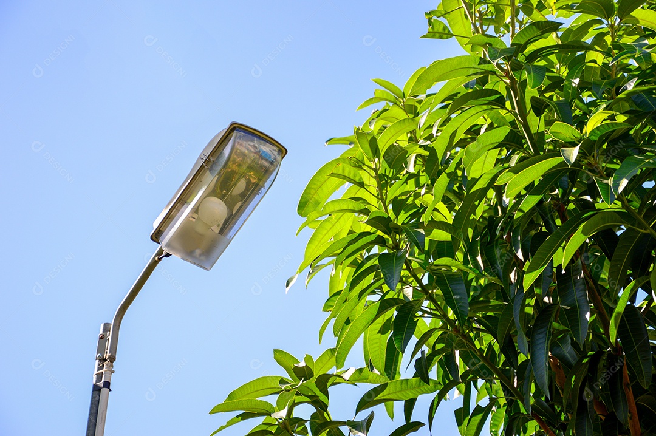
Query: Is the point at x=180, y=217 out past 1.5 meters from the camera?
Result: yes
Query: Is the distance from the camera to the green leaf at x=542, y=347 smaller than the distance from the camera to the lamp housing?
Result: yes
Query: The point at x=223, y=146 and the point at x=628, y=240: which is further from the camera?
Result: point at x=223, y=146
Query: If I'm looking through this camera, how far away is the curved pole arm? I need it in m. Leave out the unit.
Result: 2.79
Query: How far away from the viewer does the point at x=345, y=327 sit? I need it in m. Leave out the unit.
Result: 2.33
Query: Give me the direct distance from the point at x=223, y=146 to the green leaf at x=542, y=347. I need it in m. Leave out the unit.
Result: 1.27
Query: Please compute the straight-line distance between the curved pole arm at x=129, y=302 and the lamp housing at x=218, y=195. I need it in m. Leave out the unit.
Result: 0.45
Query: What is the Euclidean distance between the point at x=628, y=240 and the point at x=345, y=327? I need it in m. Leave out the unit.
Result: 0.76
